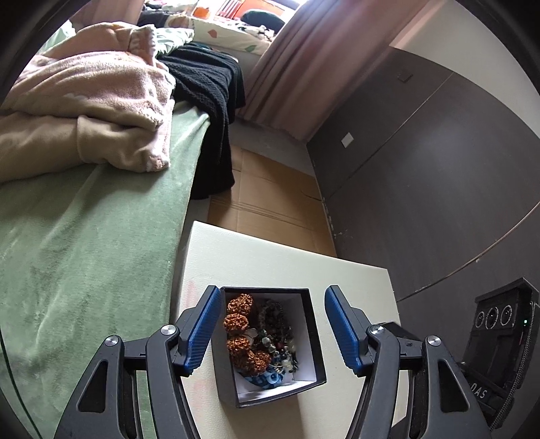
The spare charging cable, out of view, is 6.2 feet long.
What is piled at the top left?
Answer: It is a pile of soft pinkish-beige blankets or fabric.
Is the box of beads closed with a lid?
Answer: No, it's open.
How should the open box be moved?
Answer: Keep it level and lift it gently so nothing spills out.
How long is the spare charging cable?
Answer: 6.2 feet
Distance from camera to the white table located at 270,263: does it exceed 18 cm? Return a boolean.
Answer: true
How long would a straight line from the surface at 120,153 to the white table located at 270,263 be?
Answer: The surface at 120,153 and the white table located at 270,263 are 27.6 cm apart.
Not the pixel distance, the real one: how far is the black box located at 270,341 from the surface at 397,102?
Answer: The direct distance between the black box located at 270,341 and the surface at 397,102 works out to 127.6 cm.
